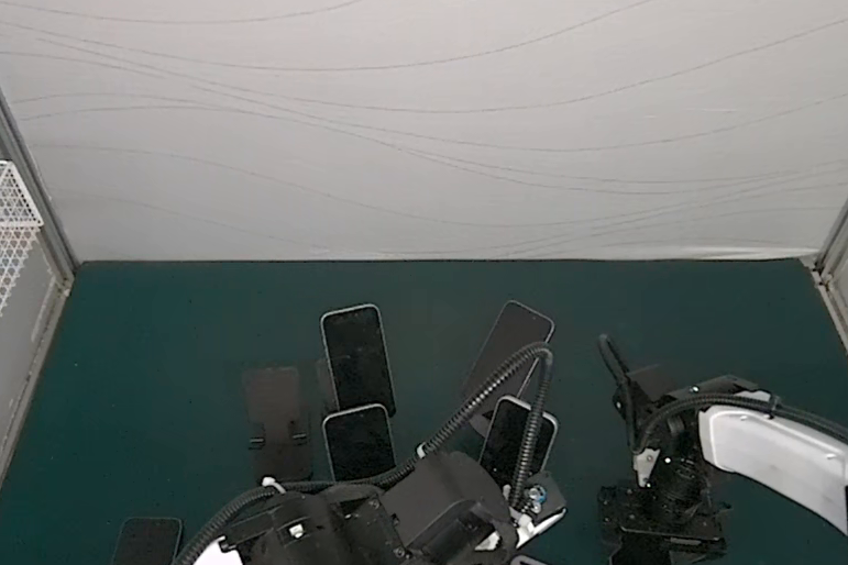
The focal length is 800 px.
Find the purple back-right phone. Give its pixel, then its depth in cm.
(520, 336), 100.3 cm
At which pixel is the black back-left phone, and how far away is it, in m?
(354, 338), 0.959 m
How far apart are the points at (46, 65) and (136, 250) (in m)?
0.33
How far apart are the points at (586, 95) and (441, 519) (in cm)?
73.4
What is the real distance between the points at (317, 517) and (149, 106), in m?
0.74
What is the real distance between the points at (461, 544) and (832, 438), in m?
0.29
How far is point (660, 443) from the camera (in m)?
0.73
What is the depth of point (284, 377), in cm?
95.9
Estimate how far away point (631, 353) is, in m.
1.16
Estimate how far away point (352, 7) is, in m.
0.95
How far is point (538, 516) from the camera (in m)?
0.59
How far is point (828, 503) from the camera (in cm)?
56.4
